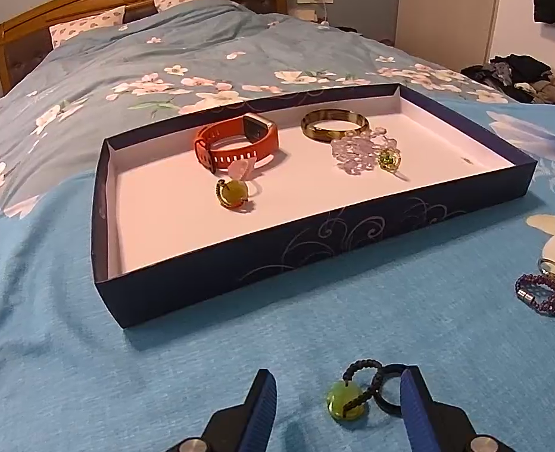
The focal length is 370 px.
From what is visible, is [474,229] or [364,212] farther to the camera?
[474,229]

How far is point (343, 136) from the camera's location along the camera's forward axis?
0.302 m

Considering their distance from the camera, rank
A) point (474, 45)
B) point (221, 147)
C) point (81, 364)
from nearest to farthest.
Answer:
point (81, 364) → point (221, 147) → point (474, 45)

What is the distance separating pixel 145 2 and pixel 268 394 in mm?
2232

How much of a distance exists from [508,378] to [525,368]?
0.46 inches

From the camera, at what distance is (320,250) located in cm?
19.1

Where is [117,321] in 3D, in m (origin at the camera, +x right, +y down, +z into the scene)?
(-0.080, 0.043, 0.164)

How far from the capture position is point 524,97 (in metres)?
1.290

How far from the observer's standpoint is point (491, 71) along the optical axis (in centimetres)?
144.2

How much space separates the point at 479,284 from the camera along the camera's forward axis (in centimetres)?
17.5

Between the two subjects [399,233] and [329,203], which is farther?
[329,203]

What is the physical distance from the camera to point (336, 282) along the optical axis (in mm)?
184

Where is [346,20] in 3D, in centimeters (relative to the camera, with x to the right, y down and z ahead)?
(41.6, -147.0, 227.8)

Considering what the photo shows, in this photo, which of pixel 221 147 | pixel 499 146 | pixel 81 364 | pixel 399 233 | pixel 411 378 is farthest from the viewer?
pixel 221 147

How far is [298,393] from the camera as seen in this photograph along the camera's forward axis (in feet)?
0.446

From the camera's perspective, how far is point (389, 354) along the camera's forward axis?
0.147m

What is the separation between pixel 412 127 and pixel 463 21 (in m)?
2.050

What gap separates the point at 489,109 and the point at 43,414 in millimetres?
519

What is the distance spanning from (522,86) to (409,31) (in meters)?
1.216

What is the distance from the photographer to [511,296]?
0.544 ft

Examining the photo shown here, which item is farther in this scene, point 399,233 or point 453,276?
point 399,233

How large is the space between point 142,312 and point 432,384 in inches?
5.42

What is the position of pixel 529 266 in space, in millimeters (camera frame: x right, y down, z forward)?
(151, 20, 182)
